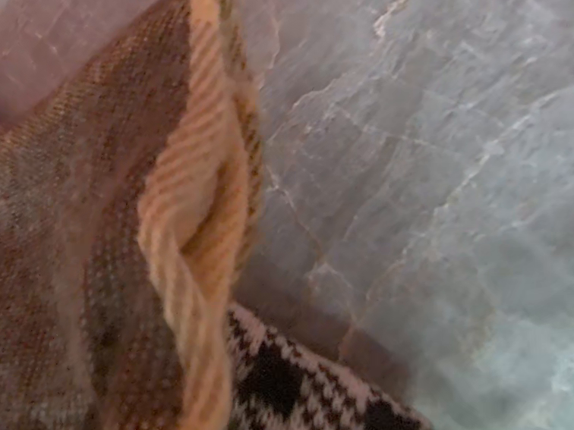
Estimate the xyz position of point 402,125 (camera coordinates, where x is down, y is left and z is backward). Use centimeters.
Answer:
(-3.3, -4.0, -21.3)

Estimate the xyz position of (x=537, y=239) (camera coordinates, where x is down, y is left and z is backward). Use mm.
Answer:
(6, -81, -212)

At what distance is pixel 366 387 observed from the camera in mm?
205

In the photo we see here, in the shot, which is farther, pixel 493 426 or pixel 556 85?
pixel 493 426

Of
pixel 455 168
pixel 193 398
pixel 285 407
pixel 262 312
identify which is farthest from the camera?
pixel 262 312

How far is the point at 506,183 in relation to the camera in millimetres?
211

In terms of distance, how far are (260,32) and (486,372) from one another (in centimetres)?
14.5

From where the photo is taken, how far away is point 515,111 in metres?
0.206

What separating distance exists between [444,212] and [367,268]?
3.4 centimetres

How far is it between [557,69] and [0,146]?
0.189m

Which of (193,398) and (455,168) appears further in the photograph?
(455,168)

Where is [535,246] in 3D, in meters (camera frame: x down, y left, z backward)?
(0.008, -0.080, -0.213)

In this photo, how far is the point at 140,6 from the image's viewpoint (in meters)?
0.221

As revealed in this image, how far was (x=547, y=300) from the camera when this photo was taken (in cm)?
21.5

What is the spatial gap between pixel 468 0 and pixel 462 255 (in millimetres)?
86

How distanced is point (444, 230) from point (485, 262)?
0.016 m

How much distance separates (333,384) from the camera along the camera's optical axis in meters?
0.201

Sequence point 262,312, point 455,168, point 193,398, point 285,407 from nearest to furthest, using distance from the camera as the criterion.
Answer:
point 193,398 → point 285,407 → point 455,168 → point 262,312

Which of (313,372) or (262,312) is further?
(262,312)

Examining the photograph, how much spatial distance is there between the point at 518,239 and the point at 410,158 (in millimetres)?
42

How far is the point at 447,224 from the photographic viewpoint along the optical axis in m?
0.216

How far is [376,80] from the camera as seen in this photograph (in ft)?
0.693

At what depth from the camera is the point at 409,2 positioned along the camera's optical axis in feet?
0.674
